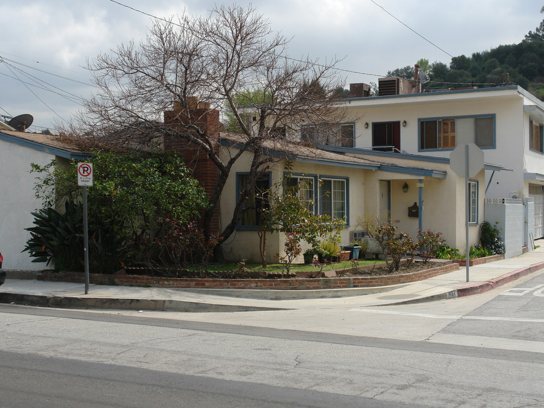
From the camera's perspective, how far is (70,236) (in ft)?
43.5

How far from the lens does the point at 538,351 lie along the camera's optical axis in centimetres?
786

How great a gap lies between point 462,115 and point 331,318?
17.1 m

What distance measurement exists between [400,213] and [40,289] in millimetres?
12175

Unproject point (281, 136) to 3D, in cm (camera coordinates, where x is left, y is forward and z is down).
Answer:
(-23, 1455, -167)

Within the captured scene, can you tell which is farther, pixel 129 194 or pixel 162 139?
pixel 162 139

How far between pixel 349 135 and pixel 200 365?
67.4 feet

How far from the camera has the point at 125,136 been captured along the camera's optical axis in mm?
14352

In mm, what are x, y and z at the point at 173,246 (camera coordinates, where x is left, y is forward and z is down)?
(2164, 12752, 924)

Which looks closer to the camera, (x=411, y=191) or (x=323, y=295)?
(x=323, y=295)

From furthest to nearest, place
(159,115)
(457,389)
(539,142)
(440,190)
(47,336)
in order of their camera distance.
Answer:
(539,142) > (440,190) > (159,115) > (47,336) > (457,389)

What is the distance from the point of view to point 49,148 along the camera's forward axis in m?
14.2

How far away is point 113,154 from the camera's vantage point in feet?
45.0

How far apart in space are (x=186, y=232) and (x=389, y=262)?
598 cm

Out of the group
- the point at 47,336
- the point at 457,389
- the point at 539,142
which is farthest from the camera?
the point at 539,142

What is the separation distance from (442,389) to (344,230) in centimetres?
1181

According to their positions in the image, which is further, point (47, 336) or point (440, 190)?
point (440, 190)

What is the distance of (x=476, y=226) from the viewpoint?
65.7ft

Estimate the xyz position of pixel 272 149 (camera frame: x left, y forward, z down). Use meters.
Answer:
(-0.02, 14.55, -1.35)

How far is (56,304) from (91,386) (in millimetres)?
6106

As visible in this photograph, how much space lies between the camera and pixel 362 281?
12990 millimetres

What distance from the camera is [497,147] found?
80.5 ft

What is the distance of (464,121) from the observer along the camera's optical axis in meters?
24.9
